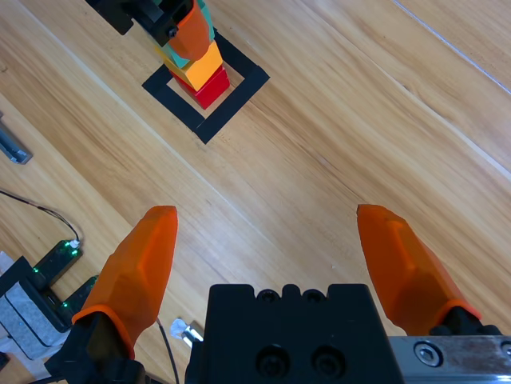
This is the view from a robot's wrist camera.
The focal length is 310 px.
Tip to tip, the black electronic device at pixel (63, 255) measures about 5.5 cm.
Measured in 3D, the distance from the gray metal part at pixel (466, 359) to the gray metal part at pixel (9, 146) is 42.8 cm.
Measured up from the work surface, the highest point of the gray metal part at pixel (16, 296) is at 2.1 cm.
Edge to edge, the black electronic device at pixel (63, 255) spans 2.7 cm.
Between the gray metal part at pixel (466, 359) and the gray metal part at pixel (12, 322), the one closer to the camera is the gray metal part at pixel (466, 359).
